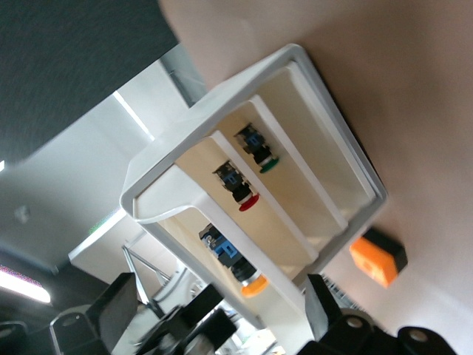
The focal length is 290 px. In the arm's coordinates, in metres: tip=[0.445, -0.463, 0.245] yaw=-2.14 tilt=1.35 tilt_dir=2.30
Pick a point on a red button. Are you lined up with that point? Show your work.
Red button: at (242, 194)
Spot straight below the gripper: right of the picture
Offset right in the picture: about -0.075 m
Offset up in the picture: about -0.254 m
Picture right, in the arm's axes = (cos(yaw), sin(yaw)) = (cos(-2.14), sin(-2.14)) = (-0.539, -0.842)
Picture up, in the arm's axes = (-sin(yaw), cos(yaw)) = (0.842, -0.539)
Move = offset right * picture right + offset up * picture up = -0.075 * (-0.539, -0.842) + (-0.254) * (0.842, -0.539) = (-0.173, 0.200) m
Goal = tip + move = (0.445, -0.463) + (-0.173, 0.200) = (0.272, -0.263) m
Length of the move = sqrt((-0.173)^2 + 0.200^2) = 0.264 m
Lined up (within 0.02 m)? 0.264 >= 0.02, so no
